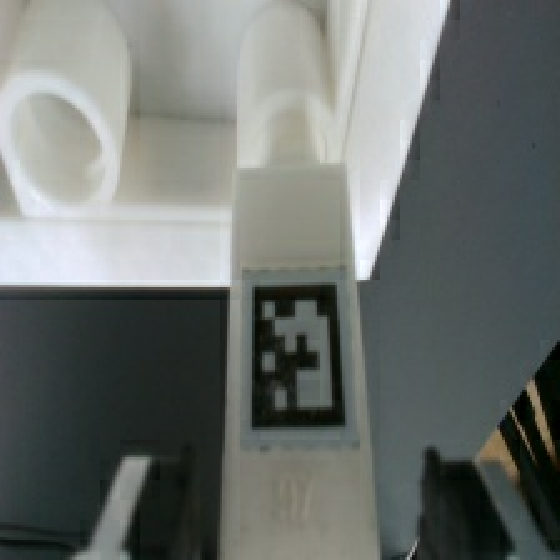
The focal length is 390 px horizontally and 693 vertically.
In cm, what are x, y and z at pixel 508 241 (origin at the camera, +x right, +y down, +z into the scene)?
(11.3, -1.0, 20.0)

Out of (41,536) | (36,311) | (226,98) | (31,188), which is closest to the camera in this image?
(31,188)

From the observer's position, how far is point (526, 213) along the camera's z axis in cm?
19.2

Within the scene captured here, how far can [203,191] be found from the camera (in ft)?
0.441

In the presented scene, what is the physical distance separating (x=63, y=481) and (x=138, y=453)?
0.062 metres

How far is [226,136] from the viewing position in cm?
14.5

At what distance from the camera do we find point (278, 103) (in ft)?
0.374

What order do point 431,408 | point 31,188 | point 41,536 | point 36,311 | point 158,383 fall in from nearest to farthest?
1. point 31,188
2. point 36,311
3. point 158,383
4. point 431,408
5. point 41,536

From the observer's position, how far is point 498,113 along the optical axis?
6.34 inches

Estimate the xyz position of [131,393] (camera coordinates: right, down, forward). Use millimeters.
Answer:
(-92, 40, 240)

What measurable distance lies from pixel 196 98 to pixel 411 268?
12.0 centimetres

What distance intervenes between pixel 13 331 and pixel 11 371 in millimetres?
25

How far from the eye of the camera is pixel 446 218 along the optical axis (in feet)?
0.618

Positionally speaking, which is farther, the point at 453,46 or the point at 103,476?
the point at 103,476

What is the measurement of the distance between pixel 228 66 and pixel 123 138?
1.48 inches

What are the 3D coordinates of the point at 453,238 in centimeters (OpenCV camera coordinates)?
(8.4, -1.0, 19.6)

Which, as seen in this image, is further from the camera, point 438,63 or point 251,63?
point 438,63

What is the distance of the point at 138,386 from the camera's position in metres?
0.236

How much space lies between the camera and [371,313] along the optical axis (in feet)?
0.724

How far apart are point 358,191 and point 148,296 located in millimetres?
115

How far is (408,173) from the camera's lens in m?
0.172

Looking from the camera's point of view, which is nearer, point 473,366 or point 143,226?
point 143,226

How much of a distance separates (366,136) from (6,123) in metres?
0.103
